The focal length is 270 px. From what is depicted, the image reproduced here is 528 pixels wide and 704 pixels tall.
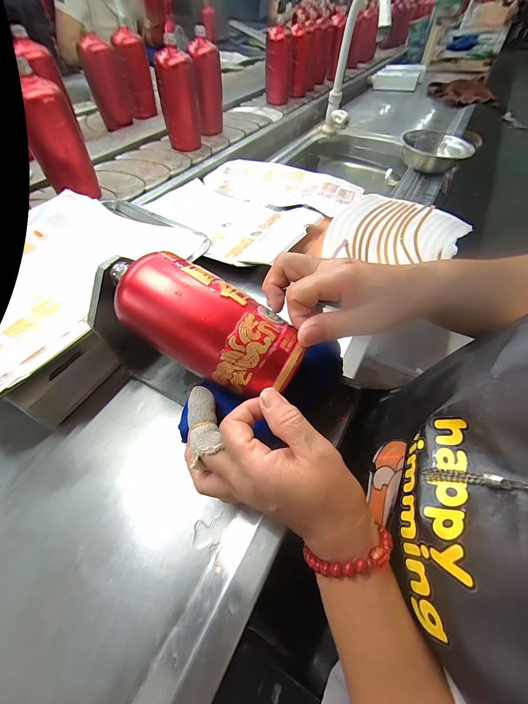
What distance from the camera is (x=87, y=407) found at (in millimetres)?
312

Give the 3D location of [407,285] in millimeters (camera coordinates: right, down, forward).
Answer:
(105, -49, 200)

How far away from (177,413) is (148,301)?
0.130 m

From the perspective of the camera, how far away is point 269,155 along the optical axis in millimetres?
808

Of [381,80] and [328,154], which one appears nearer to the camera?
[328,154]

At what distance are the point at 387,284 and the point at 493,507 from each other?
0.144 metres

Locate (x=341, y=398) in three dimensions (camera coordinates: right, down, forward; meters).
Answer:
(0.082, 0.049, 0.290)

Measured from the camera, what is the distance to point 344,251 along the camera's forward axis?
1.465 ft

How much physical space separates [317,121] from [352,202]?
30.20 inches

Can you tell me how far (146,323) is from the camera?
0.771ft

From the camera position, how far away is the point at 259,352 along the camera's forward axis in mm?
207

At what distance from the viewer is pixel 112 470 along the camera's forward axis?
27.1 cm

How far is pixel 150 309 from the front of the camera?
9.27 inches

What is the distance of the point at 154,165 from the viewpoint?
0.647m

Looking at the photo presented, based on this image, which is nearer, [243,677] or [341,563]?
[341,563]

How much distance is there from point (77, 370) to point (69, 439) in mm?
72

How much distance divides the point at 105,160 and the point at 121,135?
0.162 metres

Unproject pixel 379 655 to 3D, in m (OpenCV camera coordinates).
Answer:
(0.064, 0.170, 0.153)

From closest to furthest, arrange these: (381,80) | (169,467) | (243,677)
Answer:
1. (169,467)
2. (243,677)
3. (381,80)

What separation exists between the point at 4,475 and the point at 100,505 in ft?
0.342

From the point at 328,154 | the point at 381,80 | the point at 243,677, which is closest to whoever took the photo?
the point at 243,677

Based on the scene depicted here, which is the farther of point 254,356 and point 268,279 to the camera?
point 268,279

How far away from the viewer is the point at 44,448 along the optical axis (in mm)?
281
